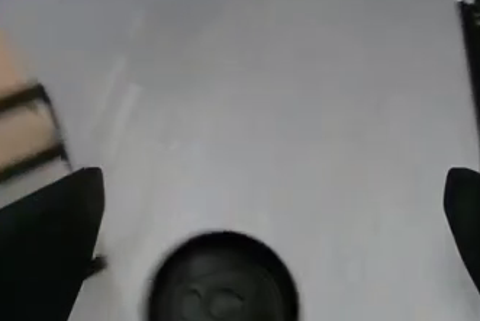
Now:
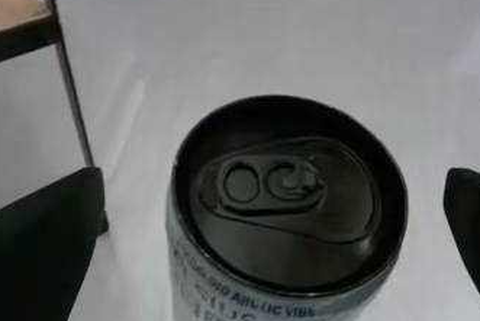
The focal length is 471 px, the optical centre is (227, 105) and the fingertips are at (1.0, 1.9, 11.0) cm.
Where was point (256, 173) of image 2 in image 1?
[201, 298]
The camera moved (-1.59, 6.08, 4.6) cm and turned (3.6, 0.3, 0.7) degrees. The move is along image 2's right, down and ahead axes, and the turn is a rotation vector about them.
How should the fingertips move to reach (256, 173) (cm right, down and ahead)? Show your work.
In image 1: (201, 298)
Lens distortion: small
With the camera's turn undone = (201, 298) rotated by (-3.6, -0.3, -0.7) degrees = (200, 334)
Parallax in y = 334 − 173 = 161 px
Pixels from centre = 334 − 105 = 229 px
Depth = (focal length × move down − pixels from centre × move ahead) / parallax = (471 × 6.08 − 229 × 4.6) / 161 = (2863.68 − 1053.4) / 161 = 1810.28 / 161 = 11.2 cm
Right of the camera = (x − centre x) × depth / focal length = (256 − 227) × 11.2 / 471 = 0.7 cm
Down from the camera = (y − centre y) × depth / focal length = (173 − 105) × 11.2 / 471 = 1.6 cm
From the fingertips = (right, down, depth) − fingertips = (0.7, 1.6, 11.2) − (1.0, 1.9, 11.0) = (-0.3, -0.3, 0.2) cm
Between the fingers? yes
